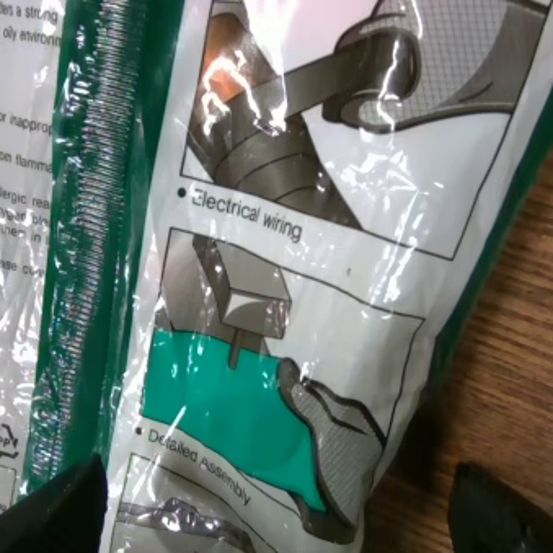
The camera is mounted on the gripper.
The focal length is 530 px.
Q1. Is the package at pixel (183, 193) positioned less than 0.077 metres from the arm's fingertips? True or false?
A1. True.

